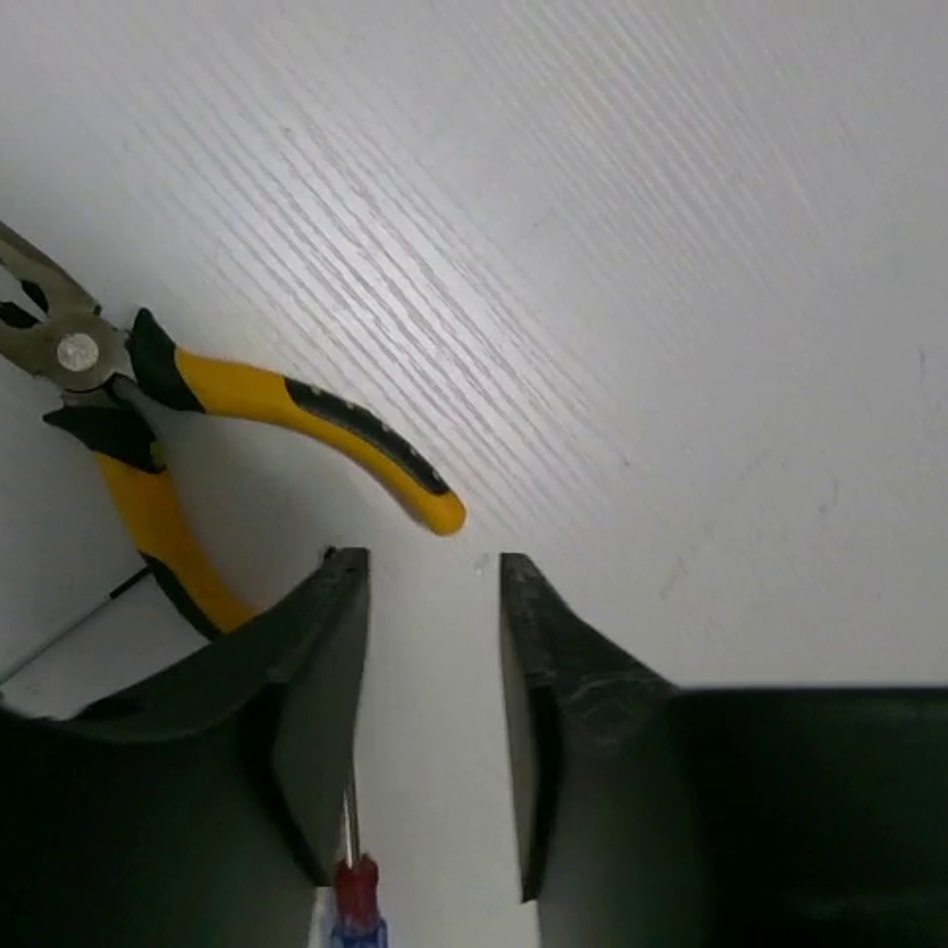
What is the Euclidean distance from the gripper fingertips to the red-and-blue-handled screwdriver located at (360, 899)?

5.3 inches in a straight line.

